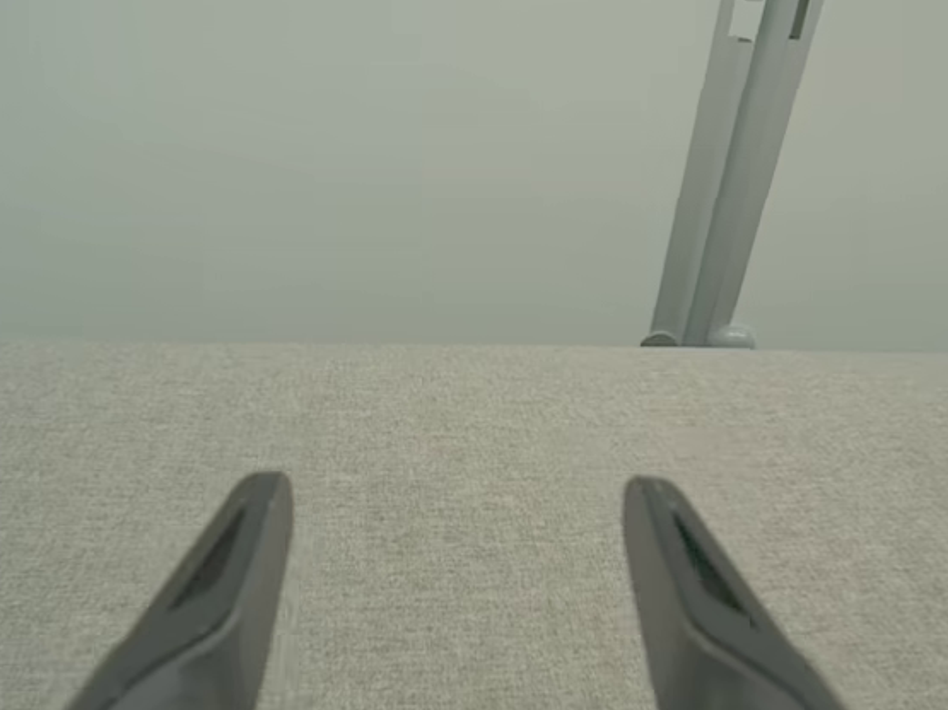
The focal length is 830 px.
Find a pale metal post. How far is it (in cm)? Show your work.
Location: (745, 110)
Edge pixels: (699, 97), (790, 117)
Apparent span = √((790 - 699)² + (117 - 97)²) = 93 px
Actual span ≈ 7.2 cm
Distance from the camera = focal length × actual span / apparent span = 830 × 7.2 / 93 = 64.3 cm
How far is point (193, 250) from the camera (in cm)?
63.9
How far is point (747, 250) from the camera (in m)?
0.67
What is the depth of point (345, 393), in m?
0.33
